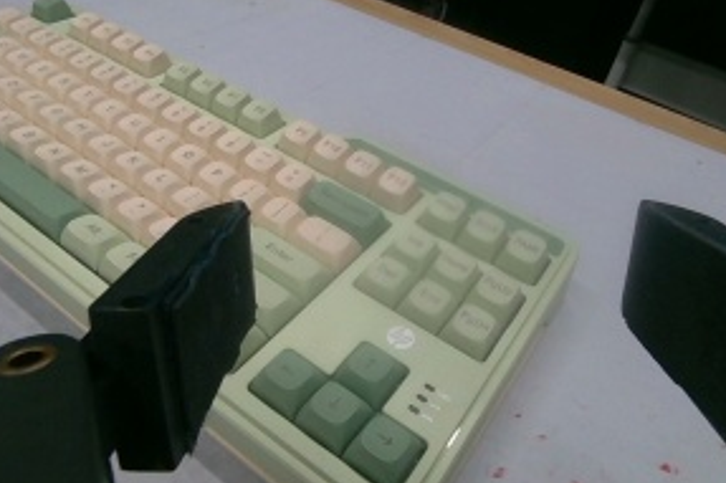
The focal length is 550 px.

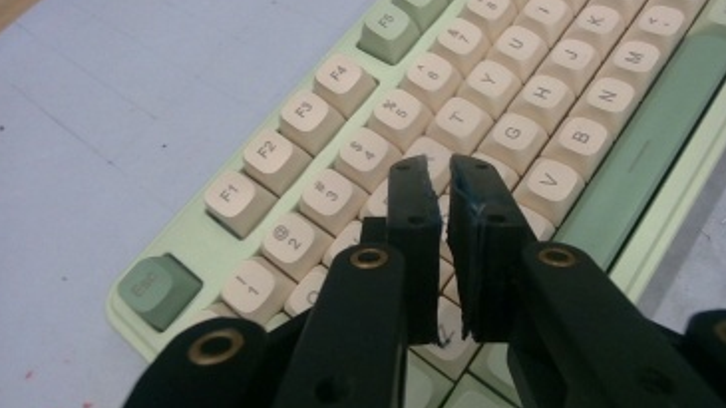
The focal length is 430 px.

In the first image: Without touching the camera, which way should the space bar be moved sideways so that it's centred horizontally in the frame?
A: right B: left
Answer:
A
